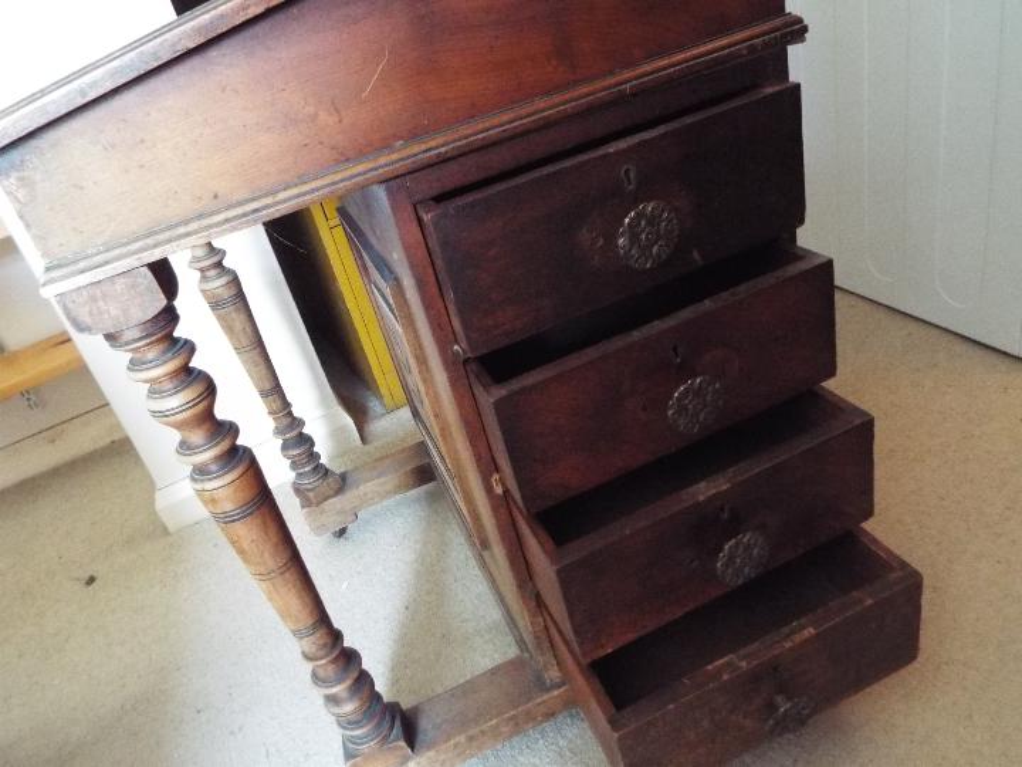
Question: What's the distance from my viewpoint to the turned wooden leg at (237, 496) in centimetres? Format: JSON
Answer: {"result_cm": 102.7}

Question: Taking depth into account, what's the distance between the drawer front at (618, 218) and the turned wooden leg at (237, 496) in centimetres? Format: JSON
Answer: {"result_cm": 40.7}

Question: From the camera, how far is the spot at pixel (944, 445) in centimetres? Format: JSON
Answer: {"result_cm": 146.3}

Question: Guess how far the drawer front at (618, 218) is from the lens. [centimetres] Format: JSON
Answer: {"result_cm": 98.7}

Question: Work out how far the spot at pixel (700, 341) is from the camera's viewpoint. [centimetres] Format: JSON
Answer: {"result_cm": 102.0}

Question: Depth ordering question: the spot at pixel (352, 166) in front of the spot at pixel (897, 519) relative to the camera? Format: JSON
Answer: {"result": true}

